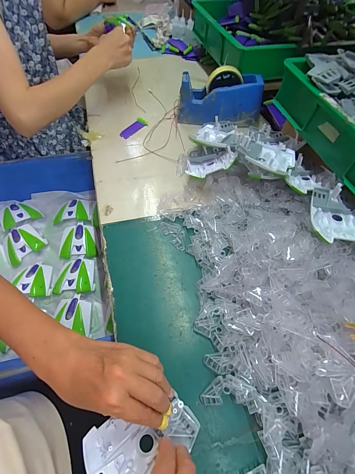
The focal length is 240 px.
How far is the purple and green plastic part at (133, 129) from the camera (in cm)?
60.1
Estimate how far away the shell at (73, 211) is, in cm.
68.1
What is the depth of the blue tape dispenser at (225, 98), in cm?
58.4
